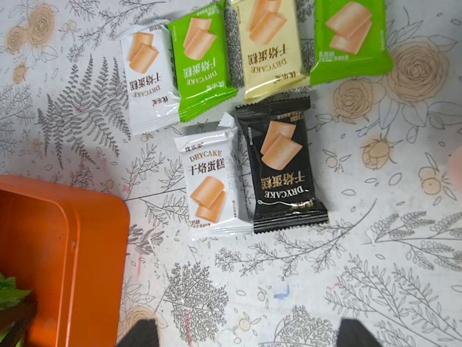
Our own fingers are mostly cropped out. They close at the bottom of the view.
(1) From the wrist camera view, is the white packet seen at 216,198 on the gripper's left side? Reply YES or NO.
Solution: YES
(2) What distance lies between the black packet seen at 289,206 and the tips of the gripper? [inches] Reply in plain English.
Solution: The gap from the gripper tips to the black packet seen at 289,206 is around 4.3 inches.
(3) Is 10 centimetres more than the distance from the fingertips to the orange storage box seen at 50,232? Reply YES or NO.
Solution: NO
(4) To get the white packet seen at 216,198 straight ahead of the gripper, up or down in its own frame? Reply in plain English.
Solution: For pointing at the white packet seen at 216,198, the required vertical shift in the gripper frame is down.
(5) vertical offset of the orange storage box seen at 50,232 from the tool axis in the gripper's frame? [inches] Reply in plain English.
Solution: The TCP, moving up or down in the gripper's own frame to center on the orange storage box seen at 50,232, needs to go 3.6 inches down.
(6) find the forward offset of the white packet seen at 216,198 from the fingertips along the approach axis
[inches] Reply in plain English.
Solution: The remaining forward travel before the fingers are even with the white packet seen at 216,198 is 4.8 inches.
